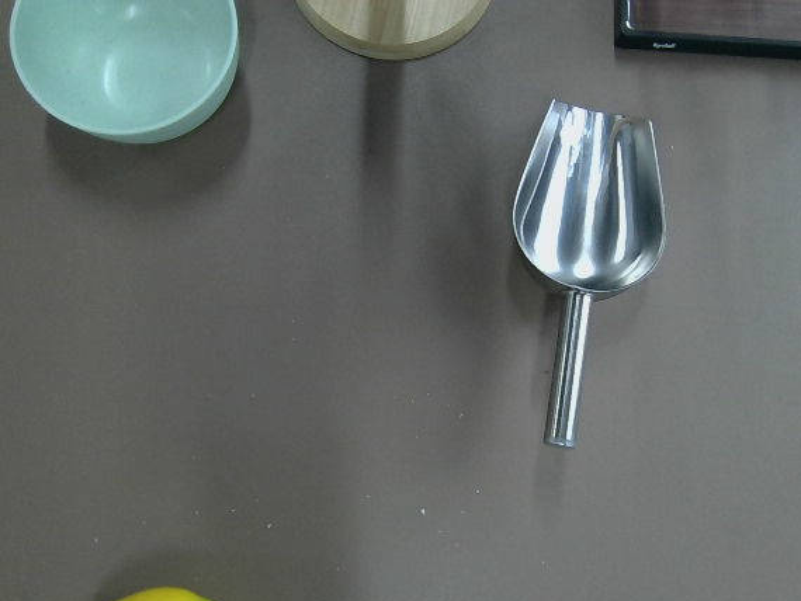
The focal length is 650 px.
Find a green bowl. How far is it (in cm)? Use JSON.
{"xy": [129, 70], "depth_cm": 43.8}
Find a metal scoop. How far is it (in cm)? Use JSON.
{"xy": [588, 214], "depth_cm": 42.7}
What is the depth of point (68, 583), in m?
0.400
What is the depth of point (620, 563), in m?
0.419
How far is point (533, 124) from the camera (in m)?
0.458
